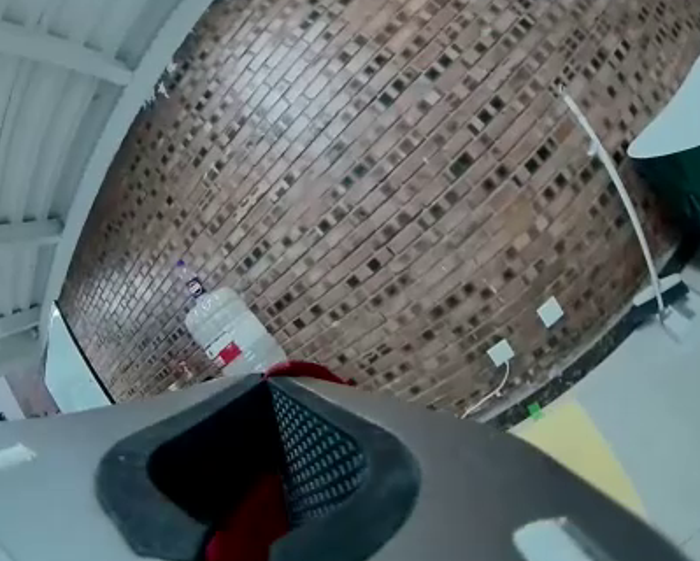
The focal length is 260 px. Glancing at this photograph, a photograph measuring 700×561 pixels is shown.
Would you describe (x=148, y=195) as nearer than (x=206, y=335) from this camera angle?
No

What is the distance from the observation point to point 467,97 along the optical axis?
86.0 cm

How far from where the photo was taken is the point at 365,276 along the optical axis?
3.566 ft

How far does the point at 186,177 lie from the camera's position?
42.38 inches

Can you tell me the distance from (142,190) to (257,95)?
2.815ft

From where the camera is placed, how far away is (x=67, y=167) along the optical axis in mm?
1142

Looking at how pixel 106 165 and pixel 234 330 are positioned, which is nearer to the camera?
pixel 234 330

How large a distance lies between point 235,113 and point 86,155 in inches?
58.89

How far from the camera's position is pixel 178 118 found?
996 mm

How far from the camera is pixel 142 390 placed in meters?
1.56

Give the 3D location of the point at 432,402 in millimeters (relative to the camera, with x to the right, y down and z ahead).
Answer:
(382, 540, 1190)

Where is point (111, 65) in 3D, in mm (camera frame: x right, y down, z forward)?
(-1270, -1231, 803)

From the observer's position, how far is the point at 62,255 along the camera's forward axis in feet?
4.62

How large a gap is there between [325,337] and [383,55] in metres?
1.19

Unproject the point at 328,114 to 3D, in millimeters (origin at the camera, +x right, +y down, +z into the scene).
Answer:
(-53, -647, 934)

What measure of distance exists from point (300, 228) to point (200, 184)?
55.9 centimetres

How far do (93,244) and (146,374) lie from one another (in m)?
1.04

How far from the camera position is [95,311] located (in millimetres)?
1465

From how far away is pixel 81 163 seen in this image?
1.23 meters

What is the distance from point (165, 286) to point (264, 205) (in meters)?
0.79

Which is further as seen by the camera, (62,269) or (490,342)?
(62,269)
